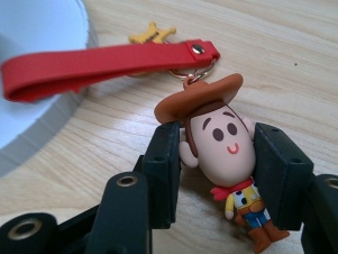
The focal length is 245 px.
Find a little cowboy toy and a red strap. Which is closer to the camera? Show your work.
Little cowboy toy: at (223, 152), depth ~ 8.3 cm
Red strap: at (99, 64), depth ~ 11.5 cm
Compare the depths: 8.3 < 11.5
Answer: little cowboy toy
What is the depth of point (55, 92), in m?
0.11
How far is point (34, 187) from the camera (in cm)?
11.0
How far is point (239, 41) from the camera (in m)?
0.16
